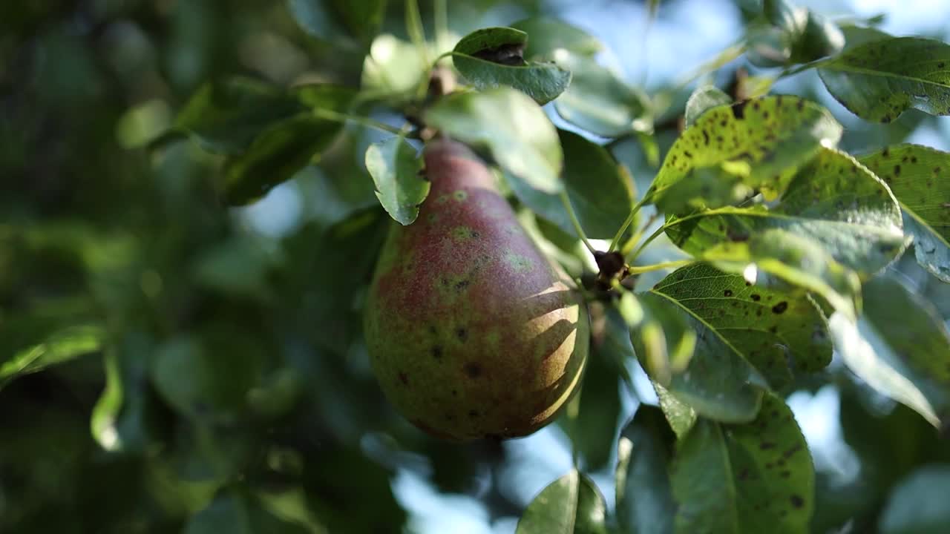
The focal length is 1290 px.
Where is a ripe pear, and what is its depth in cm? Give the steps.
Location: (472, 313)
Edges: (435, 142), (501, 435)
Span in the image = sqrt((501 - 435)^2 + (435 - 142)^2) = 300 px
Real span: about 9.4 cm
Distance from the camera = focal length * real span / span in the image = 1290 * 9.4 / 300 = 40.4 cm
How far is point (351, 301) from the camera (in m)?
0.532
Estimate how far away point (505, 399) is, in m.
0.393
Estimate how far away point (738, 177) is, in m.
0.373
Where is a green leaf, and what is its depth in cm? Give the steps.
Location: (813, 216)
Edges: (668, 227), (899, 210)
Span in the image = sqrt((899 - 668)^2 + (227 - 210)^2) = 232 px
Real span: about 6.8 cm
Distance from the camera = focal length * real span / span in the image = 1290 * 6.8 / 232 = 37.8 cm
